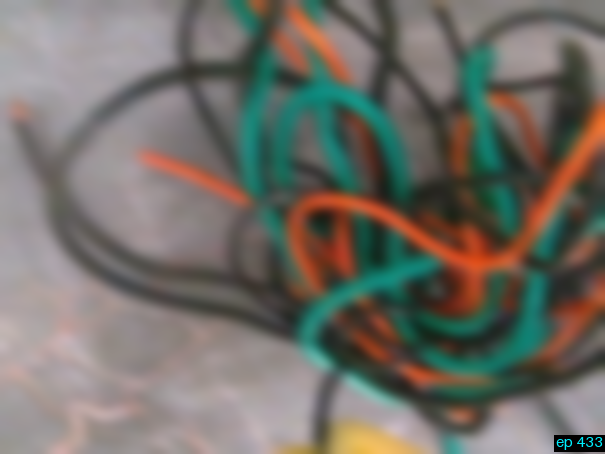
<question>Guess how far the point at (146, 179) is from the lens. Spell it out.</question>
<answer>thirteen centimetres</answer>
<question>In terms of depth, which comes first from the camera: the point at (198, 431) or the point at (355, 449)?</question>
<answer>the point at (355, 449)</answer>
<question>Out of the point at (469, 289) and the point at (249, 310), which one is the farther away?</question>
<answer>the point at (249, 310)</answer>
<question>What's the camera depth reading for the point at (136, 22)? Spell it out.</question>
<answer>thirteen centimetres</answer>
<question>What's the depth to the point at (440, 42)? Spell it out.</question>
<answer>fourteen centimetres</answer>
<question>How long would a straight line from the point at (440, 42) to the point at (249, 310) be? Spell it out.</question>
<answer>seven centimetres</answer>
